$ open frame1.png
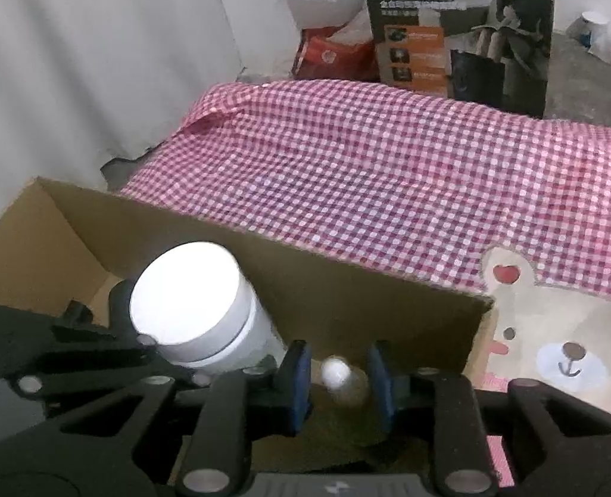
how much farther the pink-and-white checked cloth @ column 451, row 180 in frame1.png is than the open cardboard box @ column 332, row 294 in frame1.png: 5.3 inches
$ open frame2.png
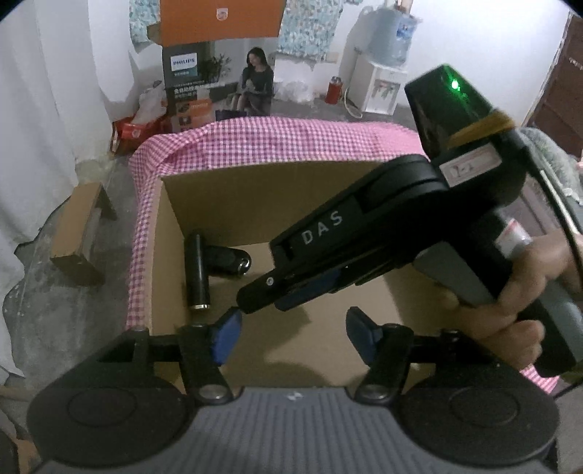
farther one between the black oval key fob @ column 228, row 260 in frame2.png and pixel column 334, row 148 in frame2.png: Pixel column 334, row 148 in frame2.png
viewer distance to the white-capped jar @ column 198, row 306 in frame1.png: 7.6 inches
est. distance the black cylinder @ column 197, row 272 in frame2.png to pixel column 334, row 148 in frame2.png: 12.8 inches
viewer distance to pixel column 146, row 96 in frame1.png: 46.7 inches
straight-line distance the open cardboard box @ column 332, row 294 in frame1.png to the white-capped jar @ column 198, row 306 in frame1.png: 2.4 inches
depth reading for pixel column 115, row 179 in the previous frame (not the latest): 50.3 inches
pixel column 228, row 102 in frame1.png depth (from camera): 17.4 inches
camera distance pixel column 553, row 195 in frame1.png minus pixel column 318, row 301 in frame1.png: 3.5 inches
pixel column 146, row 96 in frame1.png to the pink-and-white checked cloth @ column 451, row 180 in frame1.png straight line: 43.3 inches
